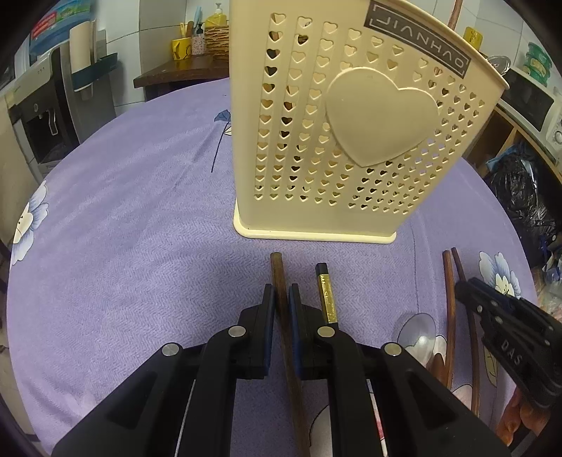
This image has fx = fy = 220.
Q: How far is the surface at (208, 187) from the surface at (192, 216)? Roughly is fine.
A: Around 3 cm.
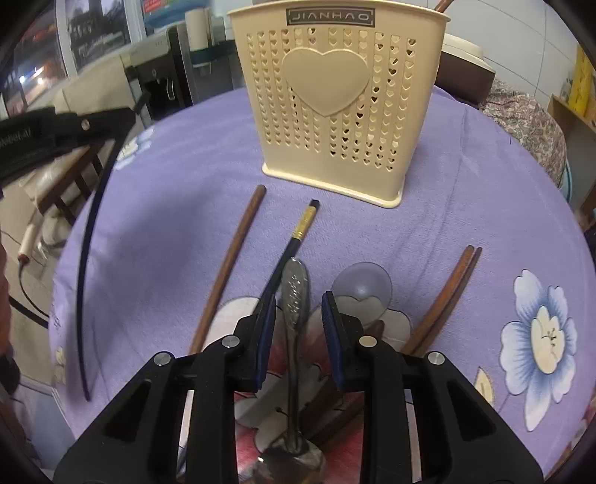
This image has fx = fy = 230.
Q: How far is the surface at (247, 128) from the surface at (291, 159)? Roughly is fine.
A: Around 13 cm.
